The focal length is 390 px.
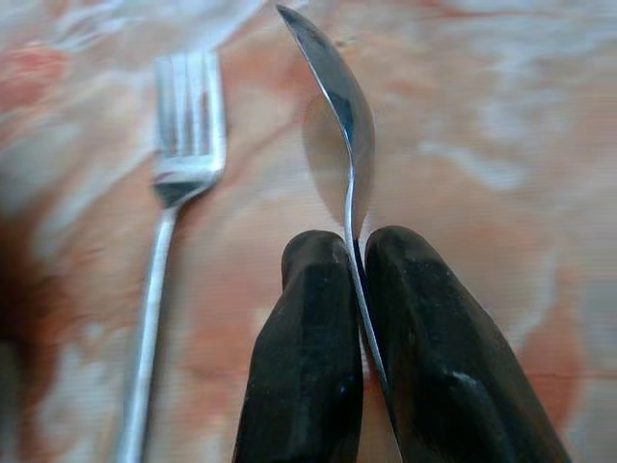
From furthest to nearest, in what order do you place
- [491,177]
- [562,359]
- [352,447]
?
1. [491,177]
2. [562,359]
3. [352,447]

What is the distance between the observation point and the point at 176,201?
121 mm

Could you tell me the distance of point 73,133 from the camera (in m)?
0.144

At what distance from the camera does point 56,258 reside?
0.123 m

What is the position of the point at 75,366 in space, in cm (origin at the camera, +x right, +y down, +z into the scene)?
(-6.3, 3.7, 10.6)

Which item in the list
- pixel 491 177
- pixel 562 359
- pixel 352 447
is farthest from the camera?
pixel 491 177

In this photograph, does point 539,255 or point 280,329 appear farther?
point 539,255

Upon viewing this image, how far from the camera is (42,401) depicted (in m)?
0.104

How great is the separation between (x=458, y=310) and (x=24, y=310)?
0.122 m

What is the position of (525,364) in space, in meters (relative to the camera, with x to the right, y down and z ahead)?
(0.052, 0.033, 0.094)

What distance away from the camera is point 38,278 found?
0.396 ft

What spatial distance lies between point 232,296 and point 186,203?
3.5 cm

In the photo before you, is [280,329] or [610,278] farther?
[610,278]

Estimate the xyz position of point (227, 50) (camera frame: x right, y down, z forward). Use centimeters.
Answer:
(-3.2, -6.9, 15.2)

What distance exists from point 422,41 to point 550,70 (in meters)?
0.044

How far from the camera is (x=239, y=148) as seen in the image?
0.131 meters

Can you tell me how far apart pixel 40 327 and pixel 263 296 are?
6.7 centimetres

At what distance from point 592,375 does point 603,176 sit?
0.057 meters

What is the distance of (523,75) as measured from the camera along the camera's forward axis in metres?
0.132

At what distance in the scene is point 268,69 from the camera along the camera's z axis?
145mm

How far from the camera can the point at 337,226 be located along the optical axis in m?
0.114

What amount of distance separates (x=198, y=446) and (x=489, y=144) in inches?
4.64

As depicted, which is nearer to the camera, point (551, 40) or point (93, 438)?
point (93, 438)
